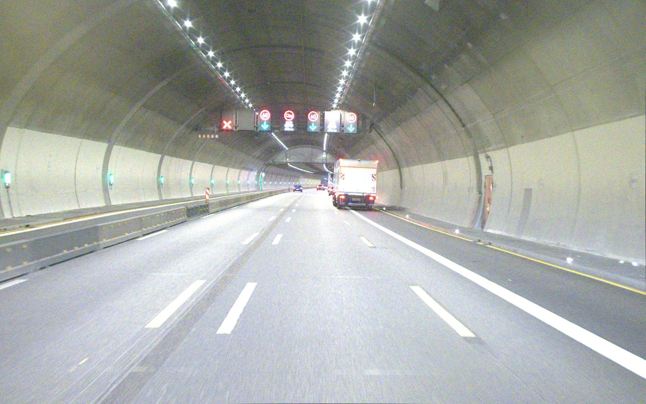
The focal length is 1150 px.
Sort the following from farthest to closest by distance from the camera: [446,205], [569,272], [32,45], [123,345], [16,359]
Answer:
[446,205] → [32,45] → [569,272] → [123,345] → [16,359]

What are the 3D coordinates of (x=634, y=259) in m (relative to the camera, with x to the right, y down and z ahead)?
(6.55, 1.27, 24.11)

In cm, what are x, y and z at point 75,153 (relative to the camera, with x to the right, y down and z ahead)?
(-992, -178, 4659)

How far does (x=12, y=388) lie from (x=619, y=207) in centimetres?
1996

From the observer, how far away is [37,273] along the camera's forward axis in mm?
18655

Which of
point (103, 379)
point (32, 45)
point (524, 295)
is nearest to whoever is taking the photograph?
point (103, 379)

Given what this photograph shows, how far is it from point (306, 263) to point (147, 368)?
42.1 ft

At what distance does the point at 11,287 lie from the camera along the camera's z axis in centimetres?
1636

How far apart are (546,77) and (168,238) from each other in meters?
10.7

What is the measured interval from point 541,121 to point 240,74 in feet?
115

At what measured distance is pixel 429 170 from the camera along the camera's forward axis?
71812 mm

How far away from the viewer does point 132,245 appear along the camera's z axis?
87.6 ft

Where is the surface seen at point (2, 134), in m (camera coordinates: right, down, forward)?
(-9.85, -1.95, 35.71)

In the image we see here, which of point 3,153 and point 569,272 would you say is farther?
point 3,153

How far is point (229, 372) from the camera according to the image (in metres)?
9.34

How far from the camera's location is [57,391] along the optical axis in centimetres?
840

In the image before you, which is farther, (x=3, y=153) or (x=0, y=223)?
(x=3, y=153)

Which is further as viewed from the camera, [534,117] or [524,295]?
[534,117]

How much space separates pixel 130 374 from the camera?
9.18 m

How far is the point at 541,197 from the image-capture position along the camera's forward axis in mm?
35634

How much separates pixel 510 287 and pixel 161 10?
2408 cm

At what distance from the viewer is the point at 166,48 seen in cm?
4685

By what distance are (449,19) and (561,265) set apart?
1232 cm
